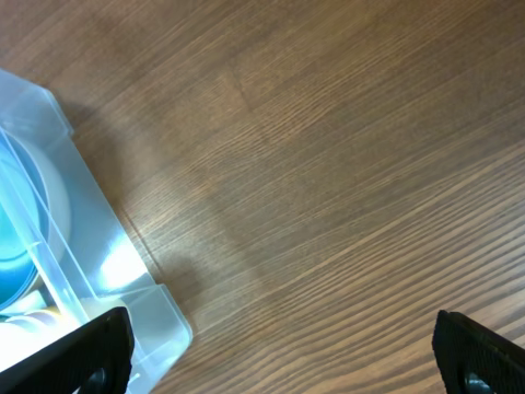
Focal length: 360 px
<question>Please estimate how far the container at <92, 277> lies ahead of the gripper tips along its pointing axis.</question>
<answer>16 cm in the pointing direction.</answer>
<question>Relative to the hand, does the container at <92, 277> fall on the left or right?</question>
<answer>Left!</answer>
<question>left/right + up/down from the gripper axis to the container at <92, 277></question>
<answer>It's 17 cm left and 11 cm down in the gripper's frame.</answer>
